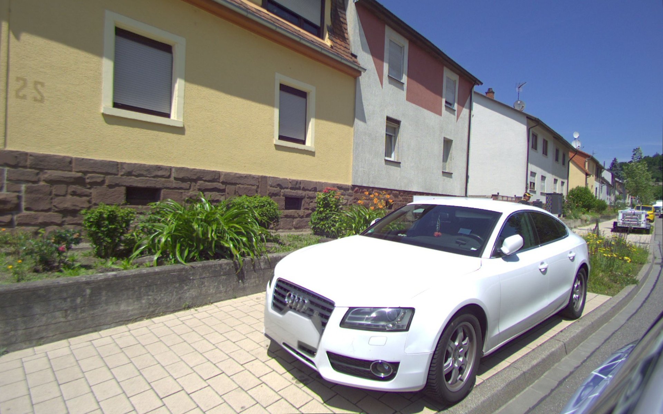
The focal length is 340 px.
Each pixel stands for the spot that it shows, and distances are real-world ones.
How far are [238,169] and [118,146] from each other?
2.37 m

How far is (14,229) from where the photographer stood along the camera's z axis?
4900 millimetres

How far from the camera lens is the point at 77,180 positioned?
551cm

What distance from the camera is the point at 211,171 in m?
7.14

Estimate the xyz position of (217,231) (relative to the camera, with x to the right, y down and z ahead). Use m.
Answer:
(-1.58, 0.40, 4.91)

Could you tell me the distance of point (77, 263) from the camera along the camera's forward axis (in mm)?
4493

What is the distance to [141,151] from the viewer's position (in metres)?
6.23

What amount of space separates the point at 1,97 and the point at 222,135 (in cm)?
345

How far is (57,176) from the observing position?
210 inches

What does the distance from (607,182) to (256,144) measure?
75.6m

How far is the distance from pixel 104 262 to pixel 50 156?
2.05 m

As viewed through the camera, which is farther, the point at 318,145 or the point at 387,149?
the point at 387,149

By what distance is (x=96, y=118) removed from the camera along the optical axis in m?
5.72

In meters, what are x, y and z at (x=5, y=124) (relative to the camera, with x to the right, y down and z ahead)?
(-4.63, -1.09, 4.93)

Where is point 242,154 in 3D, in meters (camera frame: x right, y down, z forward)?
(-1.91, -1.06, 7.75)

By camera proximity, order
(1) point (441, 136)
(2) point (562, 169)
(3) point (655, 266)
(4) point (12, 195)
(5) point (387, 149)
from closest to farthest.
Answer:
(4) point (12, 195) → (3) point (655, 266) → (5) point (387, 149) → (1) point (441, 136) → (2) point (562, 169)

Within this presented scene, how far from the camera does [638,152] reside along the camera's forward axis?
22839 millimetres

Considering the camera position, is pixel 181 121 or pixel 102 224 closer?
pixel 102 224

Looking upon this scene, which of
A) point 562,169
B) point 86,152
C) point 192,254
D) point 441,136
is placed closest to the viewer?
point 192,254

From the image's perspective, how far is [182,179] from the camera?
6740mm

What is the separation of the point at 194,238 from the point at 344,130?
6491mm

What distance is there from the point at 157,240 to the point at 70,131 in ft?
7.76

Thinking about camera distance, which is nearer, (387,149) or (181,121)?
(181,121)
